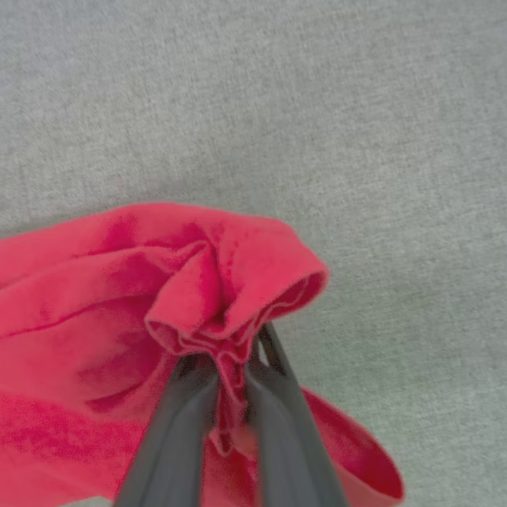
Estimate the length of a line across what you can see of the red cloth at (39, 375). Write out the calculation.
Physical span ≈ 12.5 cm
Edges: (13, 236), (63, 504)
Span in pixels = √((63 - 13)² + (504 - 236)²) = 273 px
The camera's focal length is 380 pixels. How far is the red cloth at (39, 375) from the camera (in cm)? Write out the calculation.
Depth = focal length × physical span / span in pixels = 380 × 12.5 / 273 = 17.4 cm
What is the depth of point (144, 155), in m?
0.194
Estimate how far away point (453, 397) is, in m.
0.158
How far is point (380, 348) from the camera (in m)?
0.164
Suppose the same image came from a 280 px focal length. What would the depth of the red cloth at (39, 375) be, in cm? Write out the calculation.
Depth = focal length × physical span / span in pixels = 280 × 12.5 / 273 = 12.8 cm
